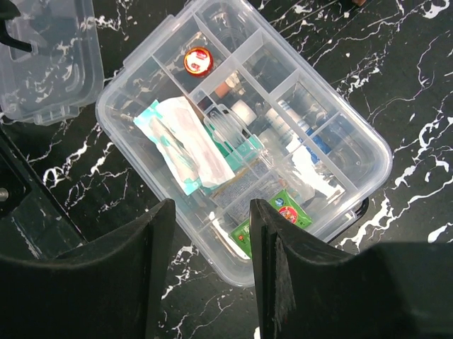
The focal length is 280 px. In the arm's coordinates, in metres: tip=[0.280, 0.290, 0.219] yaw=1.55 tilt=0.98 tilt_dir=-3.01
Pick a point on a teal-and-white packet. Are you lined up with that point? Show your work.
Teal-and-white packet: at (182, 145)
Spot straight below the gripper: (236, 200)
Gap right in the picture ≈ -0.047 m
Gap up in the picture ≈ 0.047 m
Picture right, in the arm's axes = (cos(yaw), sin(yaw)) = (cos(1.55), sin(1.55)) = (0.021, 1.000)
Picture up, in the arm's axes = (-sin(yaw), cos(yaw)) = (-1.000, 0.021)
Move = gap right · picture right + gap up · picture up = -0.047 · (0.021, 1.000) + 0.047 · (-1.000, 0.021) = (-0.048, -0.046) m
Target = tip + move = (0.280, 0.290) + (-0.048, -0.046) = (0.232, 0.244) m
Length of the move = √((-0.048)² + (-0.046)²) = 0.066 m
Lined up (within 0.02 m)? 0.066 ≥ 0.02, so no
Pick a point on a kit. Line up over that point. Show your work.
Kit: at (141, 85)
Spot straight below the gripper: (236, 200)
Gap right in the picture ≈ -0.085 m
Gap up in the picture ≈ 0.103 m
Picture right, in the arm's axes = (cos(yaw), sin(yaw)) = (cos(1.55), sin(1.55)) = (0.021, 1.000)
Picture up, in the arm's axes = (-sin(yaw), cos(yaw)) = (-1.000, 0.021)
Move = gap right · picture right + gap up · picture up = -0.085 · (0.021, 1.000) + 0.103 · (-1.000, 0.021) = (-0.105, -0.083) m
Target = tip + move = (0.280, 0.290) + (-0.105, -0.083) = (0.175, 0.207) m
Length of the move = √((-0.105)² + (-0.083)²) = 0.134 m
Lined up already (within 0.02 m)? 0.134 ≥ 0.02, so no
